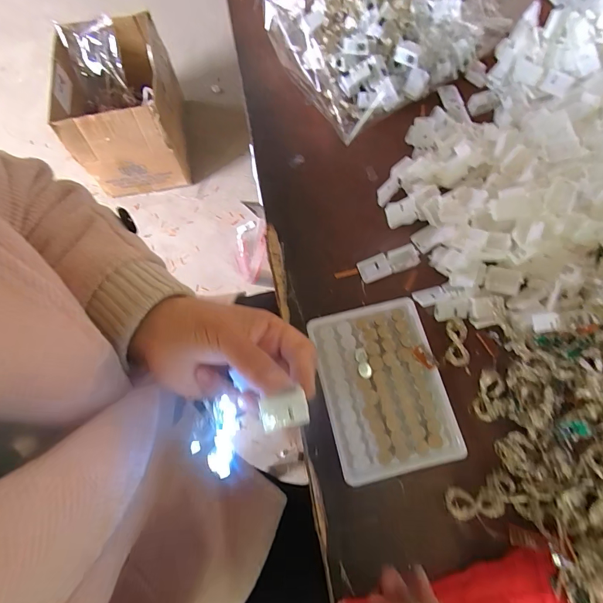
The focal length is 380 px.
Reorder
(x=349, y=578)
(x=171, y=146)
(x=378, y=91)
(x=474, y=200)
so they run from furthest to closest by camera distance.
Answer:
(x=171, y=146), (x=378, y=91), (x=474, y=200), (x=349, y=578)

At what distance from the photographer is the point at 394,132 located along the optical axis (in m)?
0.390

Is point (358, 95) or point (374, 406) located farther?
point (358, 95)

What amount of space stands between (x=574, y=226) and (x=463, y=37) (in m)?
0.252

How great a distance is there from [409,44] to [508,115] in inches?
4.91

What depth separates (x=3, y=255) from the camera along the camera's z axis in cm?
20.6

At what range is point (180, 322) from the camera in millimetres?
253

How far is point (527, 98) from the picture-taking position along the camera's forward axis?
384mm

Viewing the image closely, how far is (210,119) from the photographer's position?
131.3 cm

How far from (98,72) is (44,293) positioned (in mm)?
1170

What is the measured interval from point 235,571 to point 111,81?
1.263 metres

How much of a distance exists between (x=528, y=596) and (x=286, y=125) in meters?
0.457

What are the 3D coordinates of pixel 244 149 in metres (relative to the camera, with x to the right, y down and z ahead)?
(-0.199, -0.529, 1.287)

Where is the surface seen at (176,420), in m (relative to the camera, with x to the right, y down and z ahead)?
(-0.116, 0.110, 0.351)

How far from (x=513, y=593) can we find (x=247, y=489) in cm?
22.4

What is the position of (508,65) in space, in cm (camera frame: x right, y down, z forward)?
(22.2, -25.2, 39.7)

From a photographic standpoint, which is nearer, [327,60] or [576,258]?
[576,258]

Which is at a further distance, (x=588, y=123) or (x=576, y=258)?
(x=588, y=123)

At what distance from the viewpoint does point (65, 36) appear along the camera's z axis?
40.14 inches

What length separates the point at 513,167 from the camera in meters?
0.335

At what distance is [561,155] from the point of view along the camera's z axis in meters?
0.318

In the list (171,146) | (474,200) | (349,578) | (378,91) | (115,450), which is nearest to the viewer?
(115,450)

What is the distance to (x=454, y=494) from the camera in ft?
0.972
